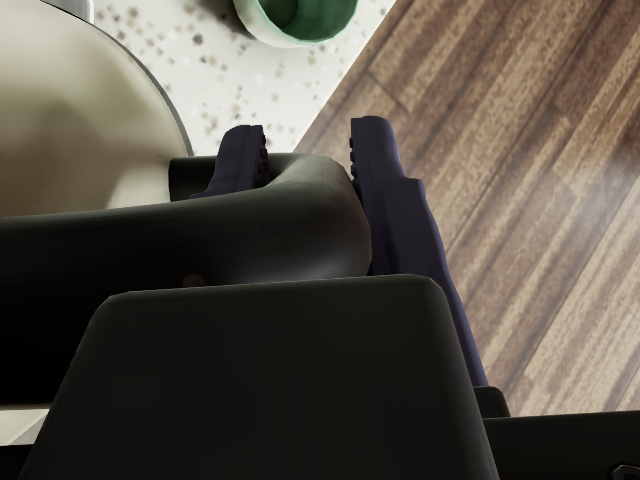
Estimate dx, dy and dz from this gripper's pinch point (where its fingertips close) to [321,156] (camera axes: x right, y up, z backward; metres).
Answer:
(0.004, -0.002, -0.006)

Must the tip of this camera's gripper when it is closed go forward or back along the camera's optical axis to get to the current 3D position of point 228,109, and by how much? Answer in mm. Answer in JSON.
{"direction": "forward", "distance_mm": 223}

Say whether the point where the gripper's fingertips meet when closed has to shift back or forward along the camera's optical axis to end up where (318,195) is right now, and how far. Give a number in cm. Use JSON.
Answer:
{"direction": "back", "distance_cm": 8.1}

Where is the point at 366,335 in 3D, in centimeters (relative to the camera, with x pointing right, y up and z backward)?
(0.4, -0.7, -4.5)

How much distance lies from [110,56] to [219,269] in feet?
0.525

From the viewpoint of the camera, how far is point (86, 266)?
62mm

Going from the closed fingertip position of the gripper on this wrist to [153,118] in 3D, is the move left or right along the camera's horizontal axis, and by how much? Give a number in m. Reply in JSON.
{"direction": "left", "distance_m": 0.055}

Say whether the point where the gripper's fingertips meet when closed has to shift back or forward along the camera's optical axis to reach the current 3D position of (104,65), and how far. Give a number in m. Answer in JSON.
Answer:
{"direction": "forward", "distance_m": 0.021}

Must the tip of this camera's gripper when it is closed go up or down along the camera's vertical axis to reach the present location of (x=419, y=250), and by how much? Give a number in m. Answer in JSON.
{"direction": "down", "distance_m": 0.028}

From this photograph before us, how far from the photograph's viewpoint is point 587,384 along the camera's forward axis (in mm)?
1950

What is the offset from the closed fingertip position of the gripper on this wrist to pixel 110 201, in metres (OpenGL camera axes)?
(-0.053, -0.016, 0.011)

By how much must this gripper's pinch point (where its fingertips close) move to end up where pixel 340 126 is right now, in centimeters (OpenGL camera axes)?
(5.2, 24.5, -122.1)

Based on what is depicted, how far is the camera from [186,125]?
1.244ft

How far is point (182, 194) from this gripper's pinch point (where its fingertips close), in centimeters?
5.7

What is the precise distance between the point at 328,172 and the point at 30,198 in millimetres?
62

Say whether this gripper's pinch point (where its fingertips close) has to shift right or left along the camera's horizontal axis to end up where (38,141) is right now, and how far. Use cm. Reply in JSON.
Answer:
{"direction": "left", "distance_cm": 5.9}

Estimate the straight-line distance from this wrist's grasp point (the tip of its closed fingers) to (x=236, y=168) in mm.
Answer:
33

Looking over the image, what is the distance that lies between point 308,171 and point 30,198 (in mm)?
59

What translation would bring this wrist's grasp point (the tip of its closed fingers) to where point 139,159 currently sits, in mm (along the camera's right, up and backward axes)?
(-53, -2, -13)

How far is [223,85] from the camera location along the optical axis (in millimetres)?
386
